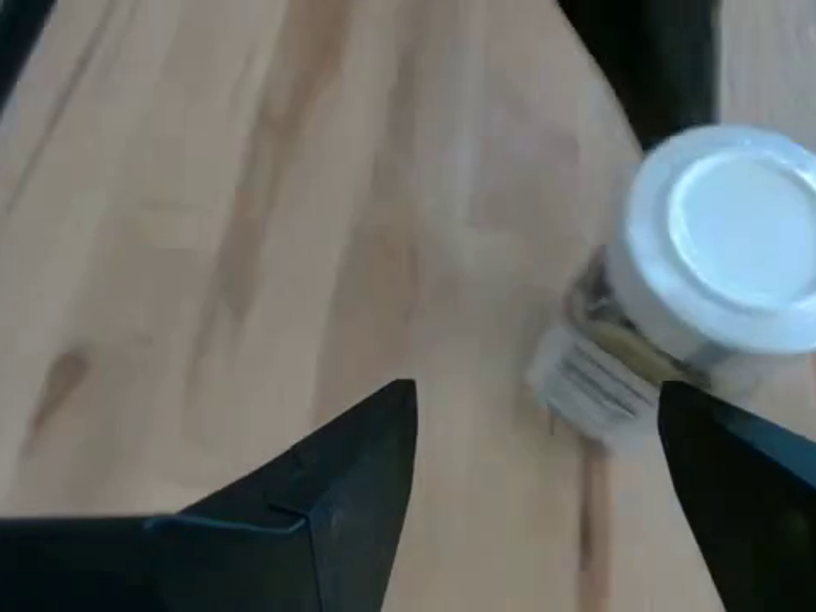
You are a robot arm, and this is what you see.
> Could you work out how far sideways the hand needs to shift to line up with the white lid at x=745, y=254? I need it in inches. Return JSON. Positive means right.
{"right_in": 1.3}
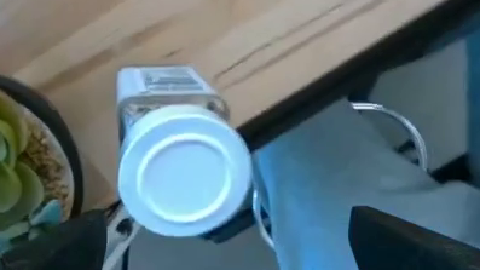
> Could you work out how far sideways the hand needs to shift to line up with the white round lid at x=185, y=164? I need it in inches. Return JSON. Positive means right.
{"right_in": -0.4}
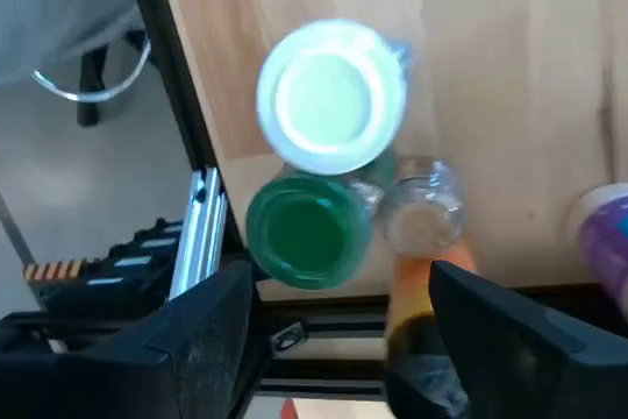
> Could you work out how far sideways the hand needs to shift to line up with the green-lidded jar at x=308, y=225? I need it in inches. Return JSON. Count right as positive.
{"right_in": -0.4}
